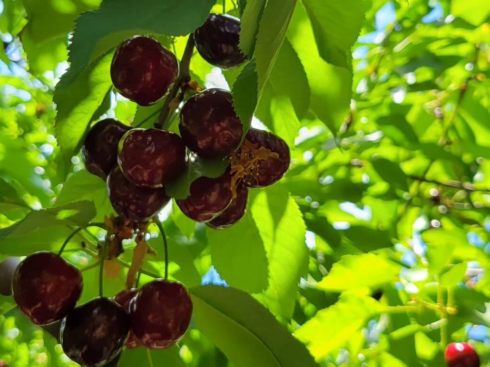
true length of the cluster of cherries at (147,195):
137 millimetres.
